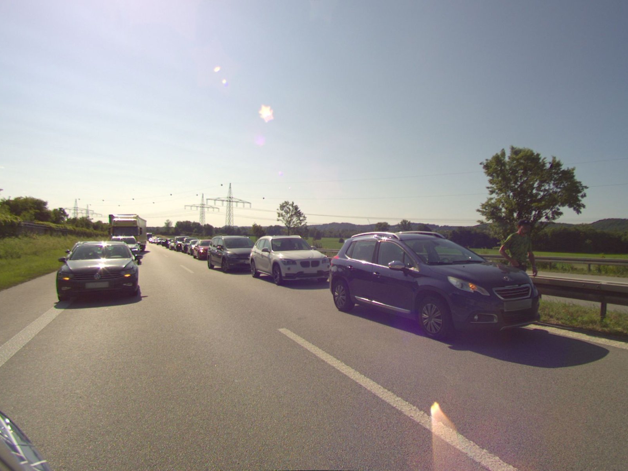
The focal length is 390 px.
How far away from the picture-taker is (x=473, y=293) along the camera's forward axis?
512cm

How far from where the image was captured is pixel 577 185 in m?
25.4

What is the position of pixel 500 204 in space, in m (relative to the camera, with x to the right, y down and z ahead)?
(12.83, -2.05, 26.80)

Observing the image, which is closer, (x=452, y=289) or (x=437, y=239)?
(x=452, y=289)

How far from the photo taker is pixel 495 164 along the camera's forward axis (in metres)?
27.6

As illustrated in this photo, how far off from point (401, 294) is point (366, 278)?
0.94 meters

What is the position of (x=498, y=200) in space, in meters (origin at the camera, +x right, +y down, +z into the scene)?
(13.32, -2.42, 28.17)

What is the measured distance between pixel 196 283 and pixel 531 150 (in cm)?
2385

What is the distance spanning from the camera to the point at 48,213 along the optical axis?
4838 centimetres

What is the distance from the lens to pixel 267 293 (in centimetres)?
1073

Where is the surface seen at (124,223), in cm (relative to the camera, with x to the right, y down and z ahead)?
(-1838, -116, 3811)

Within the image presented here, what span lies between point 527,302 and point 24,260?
30449 millimetres

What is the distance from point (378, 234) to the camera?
7.15m

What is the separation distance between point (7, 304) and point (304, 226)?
2524 inches

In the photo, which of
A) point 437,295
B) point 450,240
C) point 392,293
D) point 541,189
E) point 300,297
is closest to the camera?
point 437,295

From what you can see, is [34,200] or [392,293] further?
[34,200]

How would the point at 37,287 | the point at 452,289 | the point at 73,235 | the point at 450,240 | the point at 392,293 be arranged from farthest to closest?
the point at 73,235 > the point at 37,287 > the point at 450,240 > the point at 392,293 > the point at 452,289

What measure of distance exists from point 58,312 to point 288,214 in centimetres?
6622

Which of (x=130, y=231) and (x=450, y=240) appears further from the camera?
(x=130, y=231)

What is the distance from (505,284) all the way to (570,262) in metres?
17.8

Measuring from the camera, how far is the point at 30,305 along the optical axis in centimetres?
924

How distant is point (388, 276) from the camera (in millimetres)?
6497

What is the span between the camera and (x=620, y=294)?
231 inches
